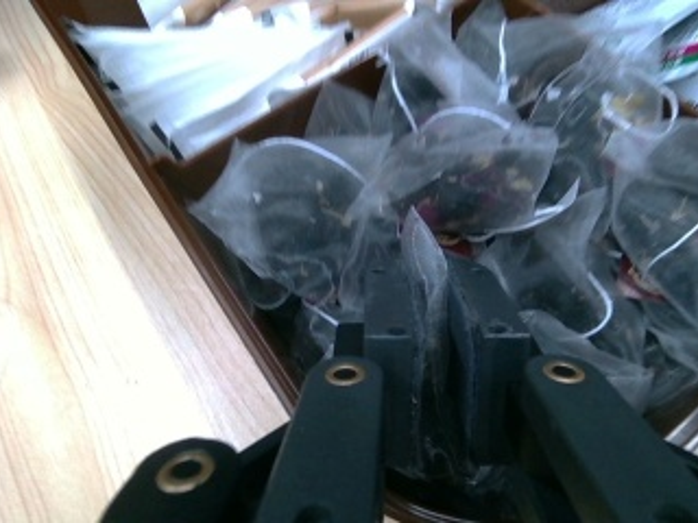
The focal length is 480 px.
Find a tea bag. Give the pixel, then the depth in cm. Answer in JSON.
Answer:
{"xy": [417, 256], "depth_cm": 9.4}

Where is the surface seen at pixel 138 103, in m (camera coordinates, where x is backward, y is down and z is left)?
(-0.147, -0.048, 0.063)

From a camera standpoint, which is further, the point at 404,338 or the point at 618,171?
the point at 618,171

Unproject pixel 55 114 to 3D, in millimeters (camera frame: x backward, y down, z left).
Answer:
(-229, -68, 135)

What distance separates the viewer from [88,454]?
0.154 m

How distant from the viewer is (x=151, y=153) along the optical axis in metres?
0.137

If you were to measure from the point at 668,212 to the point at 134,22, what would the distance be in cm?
20.4

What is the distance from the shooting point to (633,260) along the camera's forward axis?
0.113m

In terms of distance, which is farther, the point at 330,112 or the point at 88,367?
the point at 88,367

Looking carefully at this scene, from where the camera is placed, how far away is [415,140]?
0.415 ft

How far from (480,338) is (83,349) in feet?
0.492

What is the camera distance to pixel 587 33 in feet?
0.428

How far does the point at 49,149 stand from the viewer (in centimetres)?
21.9

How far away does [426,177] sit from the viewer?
0.119m

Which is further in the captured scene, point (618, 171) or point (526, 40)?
point (526, 40)

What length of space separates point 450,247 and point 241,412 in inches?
3.45

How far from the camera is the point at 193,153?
5.40 inches

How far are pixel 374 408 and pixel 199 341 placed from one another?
0.119 metres
